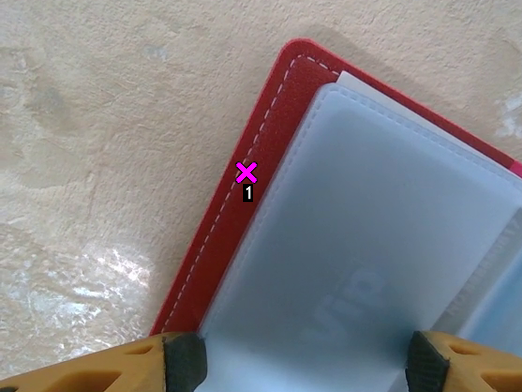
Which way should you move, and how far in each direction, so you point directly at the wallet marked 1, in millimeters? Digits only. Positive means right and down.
[-13, -43]
